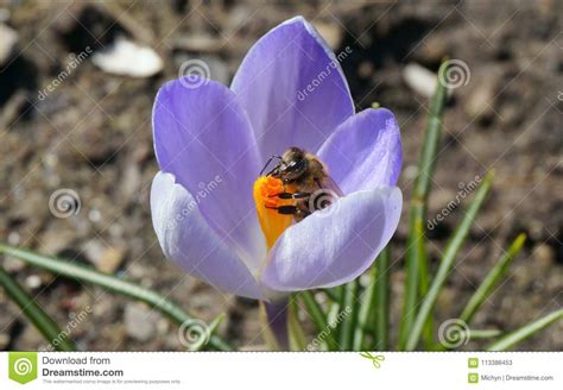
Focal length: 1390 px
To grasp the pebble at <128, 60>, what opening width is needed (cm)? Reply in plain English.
About 0.8 centimetres across.
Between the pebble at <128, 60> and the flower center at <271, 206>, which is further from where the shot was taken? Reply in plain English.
Looks like the pebble.
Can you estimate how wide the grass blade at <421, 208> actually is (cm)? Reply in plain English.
Roughly 0.3 centimetres.
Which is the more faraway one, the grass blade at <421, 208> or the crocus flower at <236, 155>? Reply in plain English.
The grass blade is deeper.
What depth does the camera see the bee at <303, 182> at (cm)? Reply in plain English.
I'd estimate 20.2 centimetres.
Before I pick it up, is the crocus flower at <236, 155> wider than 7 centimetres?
nope
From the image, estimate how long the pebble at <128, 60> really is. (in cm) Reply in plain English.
It's 1.6 centimetres long.
